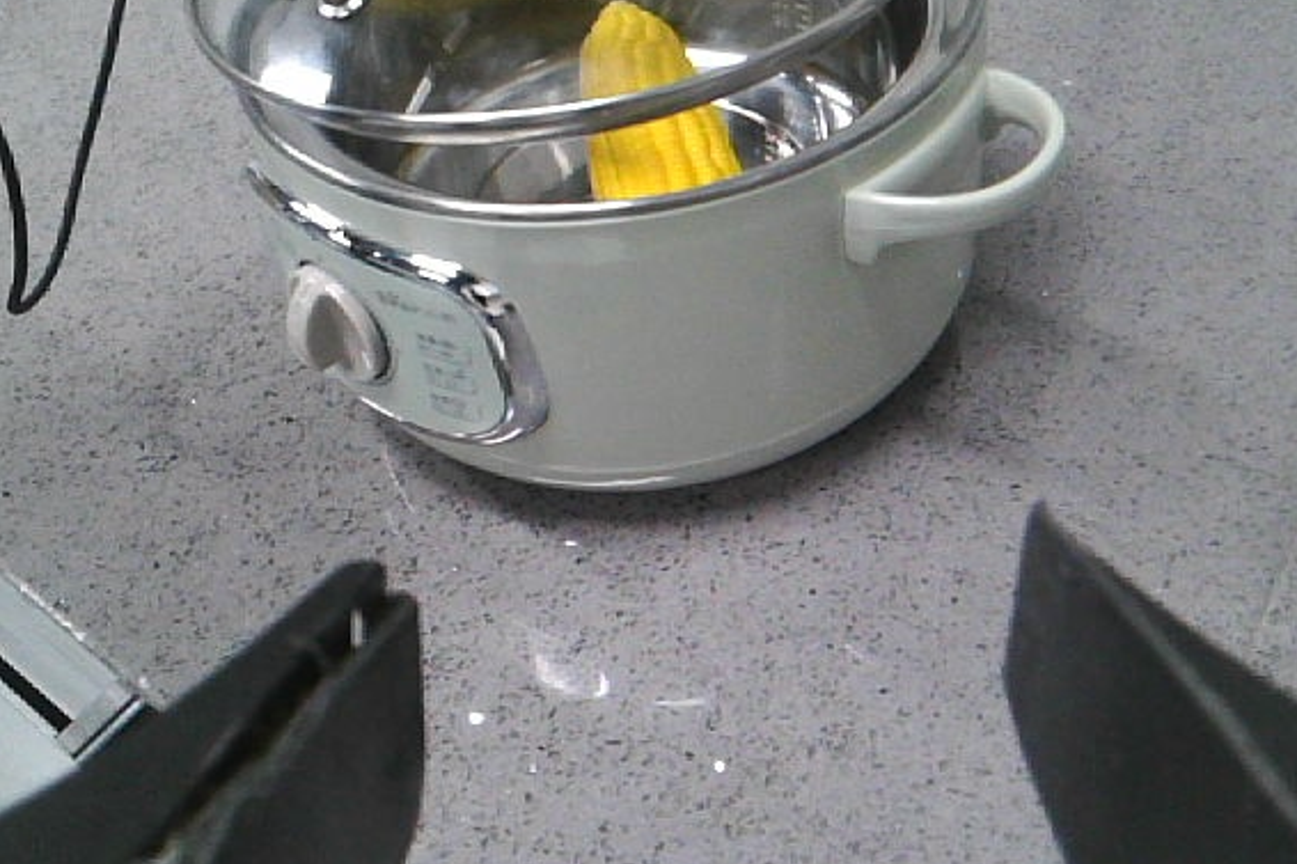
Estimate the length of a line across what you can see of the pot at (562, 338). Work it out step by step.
Physical size ≈ 21.4 cm
Edges: (274, 235), (984, 26)
Apparent size = √((984 − 274)² + (235 − 26)²) = 740 px
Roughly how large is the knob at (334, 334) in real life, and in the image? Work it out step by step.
Physical size ≈ 3.5 cm
Edges: (289, 289), (376, 377)
Apparent size = √((376 − 289)² + (377 − 289)²) = 124 px
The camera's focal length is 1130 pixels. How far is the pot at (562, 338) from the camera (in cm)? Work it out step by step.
Depth = focal length × physical size / apparent size = 1130 × 21.4 / 740 = 32.7 cm
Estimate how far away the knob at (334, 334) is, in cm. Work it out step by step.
Depth = focal length × physical size / apparent size = 1130 × 3.5 / 124 = 31.9 cm
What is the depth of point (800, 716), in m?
0.33
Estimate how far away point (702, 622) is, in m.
0.35
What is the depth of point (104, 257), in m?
0.50
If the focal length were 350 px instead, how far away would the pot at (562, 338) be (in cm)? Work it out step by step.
Depth = focal length × physical size / apparent size = 350 × 21.4 / 740 = 10.1 cm
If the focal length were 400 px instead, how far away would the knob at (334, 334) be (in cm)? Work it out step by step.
Depth = focal length × physical size / apparent size = 400 × 3.5 / 124 = 11.3 cm
